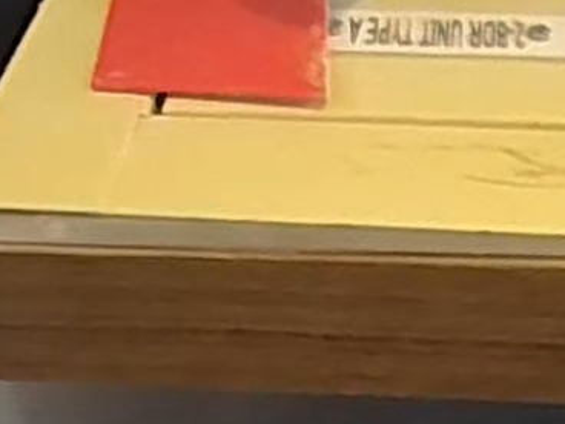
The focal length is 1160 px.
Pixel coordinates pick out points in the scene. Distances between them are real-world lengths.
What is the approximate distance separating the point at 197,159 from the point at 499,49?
11.9cm

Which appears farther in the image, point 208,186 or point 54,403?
point 54,403

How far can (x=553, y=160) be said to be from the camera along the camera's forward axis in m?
0.368

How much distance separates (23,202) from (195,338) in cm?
6.8

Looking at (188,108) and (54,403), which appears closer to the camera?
(188,108)

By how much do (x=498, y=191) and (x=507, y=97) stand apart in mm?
51

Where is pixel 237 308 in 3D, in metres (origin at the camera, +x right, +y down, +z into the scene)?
(-0.014, 0.029, 0.353)

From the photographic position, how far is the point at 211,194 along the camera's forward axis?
360 millimetres

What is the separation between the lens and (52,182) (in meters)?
0.369

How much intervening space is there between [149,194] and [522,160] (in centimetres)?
11.8

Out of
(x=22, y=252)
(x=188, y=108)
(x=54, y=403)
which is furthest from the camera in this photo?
(x=54, y=403)

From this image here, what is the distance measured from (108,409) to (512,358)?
0.560 ft

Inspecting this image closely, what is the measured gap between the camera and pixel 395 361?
1.192ft

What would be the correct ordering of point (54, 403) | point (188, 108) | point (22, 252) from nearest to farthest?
point (22, 252) → point (188, 108) → point (54, 403)

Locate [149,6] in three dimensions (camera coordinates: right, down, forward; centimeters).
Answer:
(-5.0, -7.6, 44.2)

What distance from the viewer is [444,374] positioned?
1.194ft

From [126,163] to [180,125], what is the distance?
0.024m

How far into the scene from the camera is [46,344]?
14.67 inches

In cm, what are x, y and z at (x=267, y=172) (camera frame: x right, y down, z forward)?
(-0.4, -1.2, 36.4)

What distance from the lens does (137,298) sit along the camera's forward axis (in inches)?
14.01

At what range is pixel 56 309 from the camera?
14.28 inches

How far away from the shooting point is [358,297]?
13.73 inches
